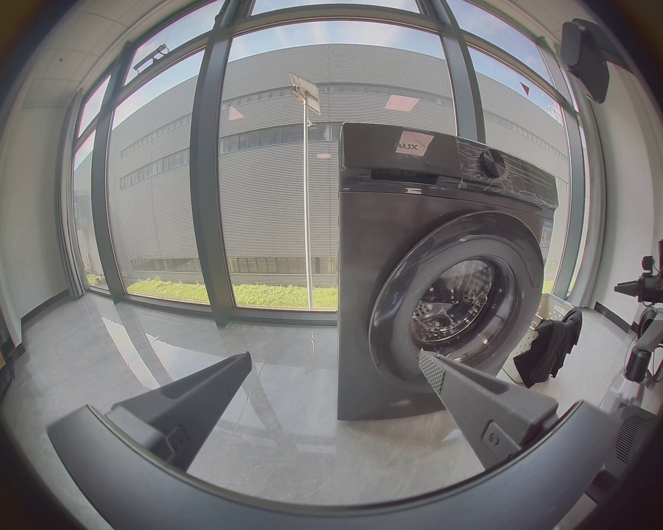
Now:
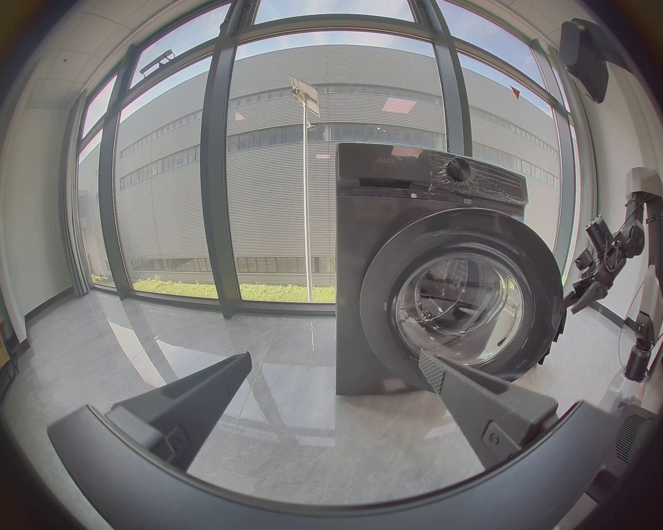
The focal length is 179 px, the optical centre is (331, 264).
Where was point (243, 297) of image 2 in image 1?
[239, 302]
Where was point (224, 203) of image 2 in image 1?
[217, 203]
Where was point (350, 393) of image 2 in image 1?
[353, 418]
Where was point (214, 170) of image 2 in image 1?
[206, 168]
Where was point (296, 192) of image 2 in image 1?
[296, 192]
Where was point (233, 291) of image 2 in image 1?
[226, 297]
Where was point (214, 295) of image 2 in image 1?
[207, 301]
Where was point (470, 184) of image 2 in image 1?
[504, 182]
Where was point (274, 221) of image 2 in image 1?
[270, 223]
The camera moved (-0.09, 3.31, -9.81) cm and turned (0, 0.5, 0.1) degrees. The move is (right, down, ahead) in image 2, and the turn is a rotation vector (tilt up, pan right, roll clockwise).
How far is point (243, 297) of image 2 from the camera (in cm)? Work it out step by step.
In image 1: (239, 302)
Lens distortion: too large to triangulate
Estimated depth ≈ 124.0 cm
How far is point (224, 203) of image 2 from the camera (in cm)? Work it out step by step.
In image 1: (217, 203)
Lens distortion: too large to triangulate
Estimated depth ≈ 101.2 cm
